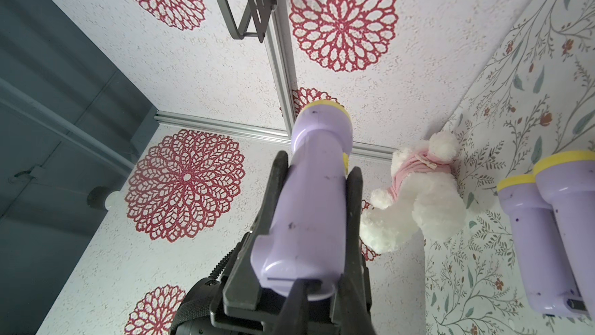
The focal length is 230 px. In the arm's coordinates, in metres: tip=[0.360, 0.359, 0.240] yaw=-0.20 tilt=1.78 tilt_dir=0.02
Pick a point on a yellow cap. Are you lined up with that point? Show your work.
Yellow cap: pixel (556, 159)
Spot straight below the gripper: (324, 292)
Offset right in the image ≈ 0.159 m
Offset up in the image ≈ 0.026 m
Image right, in the arm's axes = (cos(yaw), sin(yaw)) = (cos(-0.20), sin(-0.20)) = (0.980, -0.199)
Image up, in the arm's axes = (-sin(yaw), cos(yaw)) = (0.199, 0.980)
Move = offset right × image right + offset up × image up = 0.159 × (0.980, -0.199) + 0.026 × (0.199, 0.980) = (0.161, -0.006) m
New position = tip + move = (0.360, 0.359) + (0.161, -0.006) = (0.521, 0.353) m
Length of the move = √(0.161² + (-0.006)²) = 0.161 m
Lined up (within 0.02 m)? 0.161 ≥ 0.02, so no
